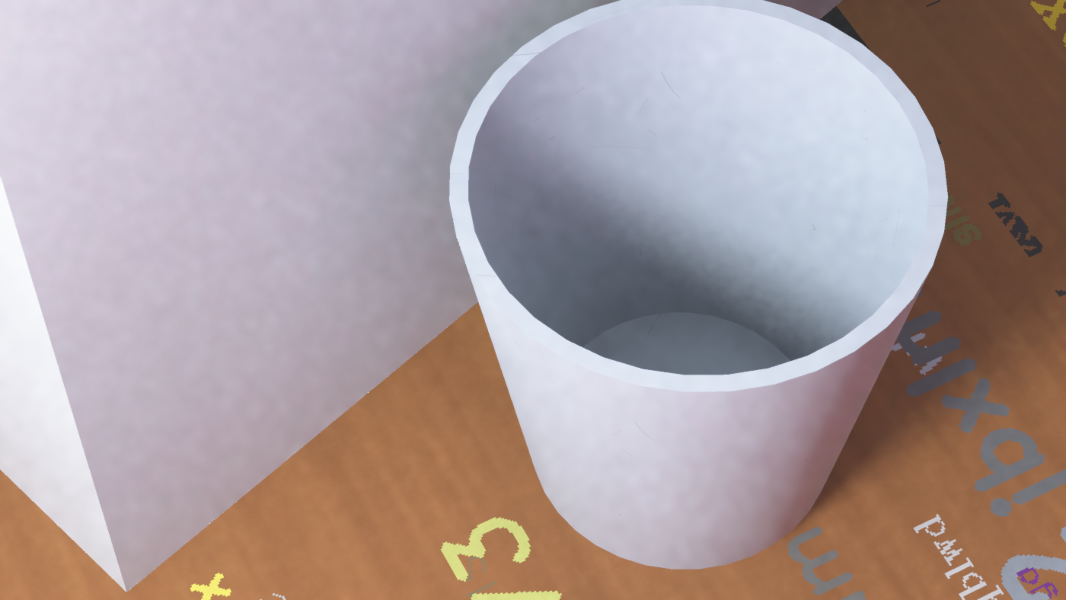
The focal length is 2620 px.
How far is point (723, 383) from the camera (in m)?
0.396
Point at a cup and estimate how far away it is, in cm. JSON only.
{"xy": [694, 261], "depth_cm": 48.3}
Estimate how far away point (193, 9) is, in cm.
37.3
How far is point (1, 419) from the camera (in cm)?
45.5
